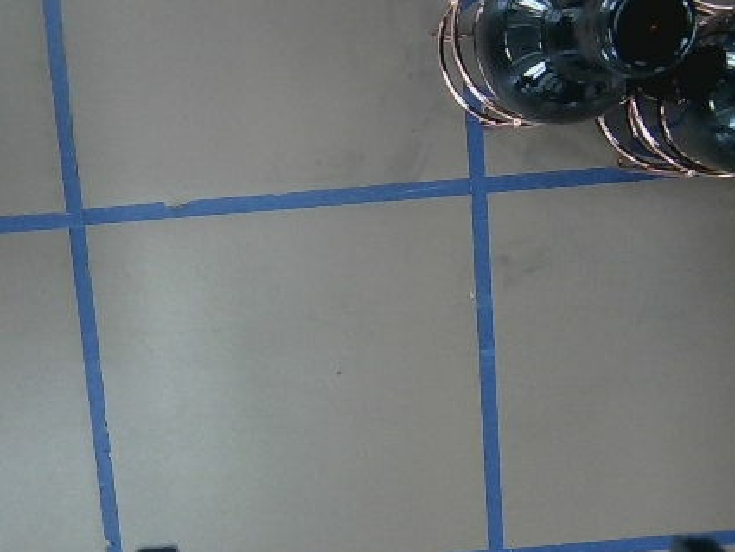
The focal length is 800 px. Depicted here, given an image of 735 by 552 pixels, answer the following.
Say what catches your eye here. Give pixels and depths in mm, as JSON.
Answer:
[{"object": "end bottle", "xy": [549, 32], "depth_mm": 294}]

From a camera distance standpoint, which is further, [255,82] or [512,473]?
[512,473]

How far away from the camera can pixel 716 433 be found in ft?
1.668

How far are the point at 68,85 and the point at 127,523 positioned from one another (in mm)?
275

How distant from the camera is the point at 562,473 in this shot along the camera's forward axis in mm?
511

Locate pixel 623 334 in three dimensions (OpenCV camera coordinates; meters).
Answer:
(0.159, 0.036, 0.497)

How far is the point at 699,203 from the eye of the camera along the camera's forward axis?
1.591ft

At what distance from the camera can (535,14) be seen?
0.990ft

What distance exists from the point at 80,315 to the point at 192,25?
0.189m

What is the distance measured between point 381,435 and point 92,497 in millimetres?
188

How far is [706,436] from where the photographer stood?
509 mm

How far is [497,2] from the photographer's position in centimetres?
31.7

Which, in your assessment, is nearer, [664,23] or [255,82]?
[664,23]

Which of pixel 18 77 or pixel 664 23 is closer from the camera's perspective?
pixel 664 23

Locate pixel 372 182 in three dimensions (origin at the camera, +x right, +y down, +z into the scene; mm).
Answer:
(3, -56, 481)

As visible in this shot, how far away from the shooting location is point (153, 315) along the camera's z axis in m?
0.492

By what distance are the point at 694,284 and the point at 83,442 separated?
0.393 meters

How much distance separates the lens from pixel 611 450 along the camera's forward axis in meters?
0.509
